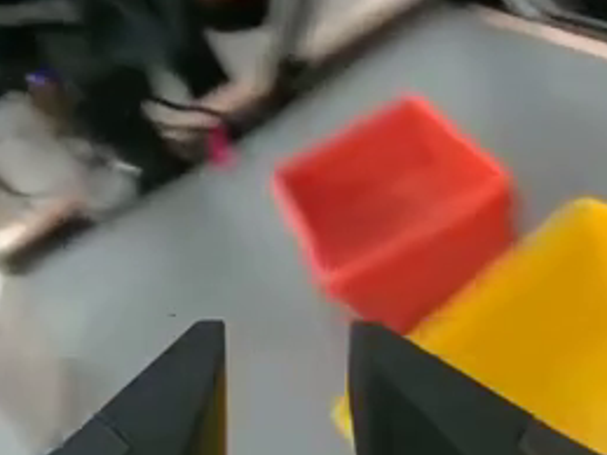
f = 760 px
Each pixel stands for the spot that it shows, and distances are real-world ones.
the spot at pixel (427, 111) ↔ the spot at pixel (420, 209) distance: 0.065m
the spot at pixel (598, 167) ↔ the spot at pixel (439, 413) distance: 0.442m
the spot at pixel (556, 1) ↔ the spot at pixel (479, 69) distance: 0.099m
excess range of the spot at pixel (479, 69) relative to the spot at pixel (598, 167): 0.162m
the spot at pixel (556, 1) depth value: 0.674m
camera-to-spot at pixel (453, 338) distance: 0.345m
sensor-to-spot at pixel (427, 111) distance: 0.507m
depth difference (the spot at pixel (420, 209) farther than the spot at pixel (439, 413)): 0.443m
